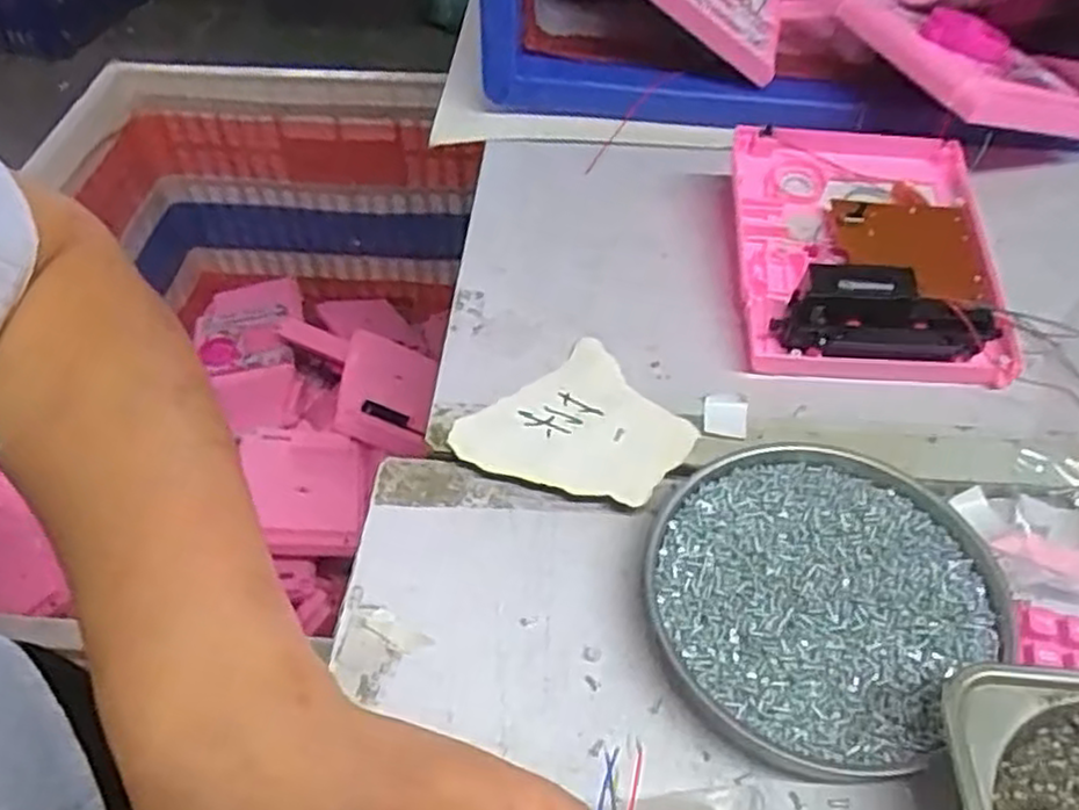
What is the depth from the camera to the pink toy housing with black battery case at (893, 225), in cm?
44.8
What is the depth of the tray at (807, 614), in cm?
33.4
